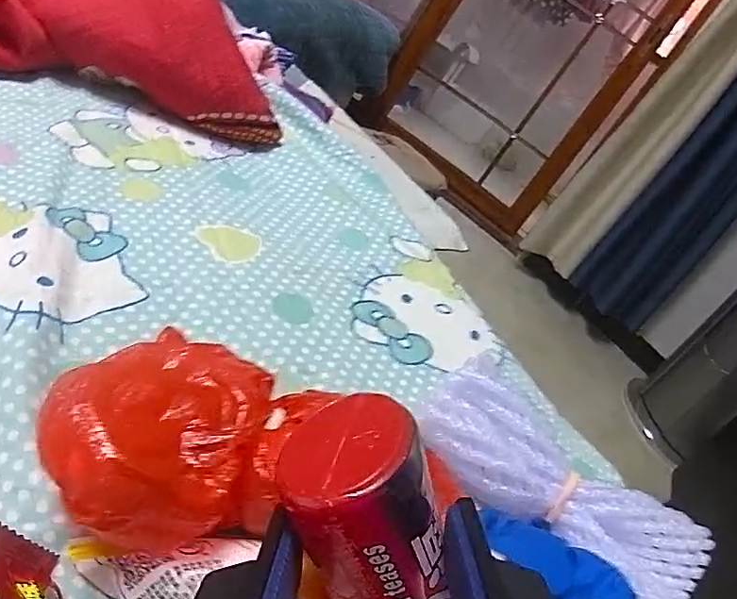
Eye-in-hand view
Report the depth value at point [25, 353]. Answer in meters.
roughly 0.167 meters
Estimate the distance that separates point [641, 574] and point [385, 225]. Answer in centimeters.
roughly 25.4 centimeters
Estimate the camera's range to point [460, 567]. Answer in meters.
roughly 0.093 meters
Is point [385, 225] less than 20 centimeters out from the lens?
no
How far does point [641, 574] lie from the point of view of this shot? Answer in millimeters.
roughly 199 millimeters
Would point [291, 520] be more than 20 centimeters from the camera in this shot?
no
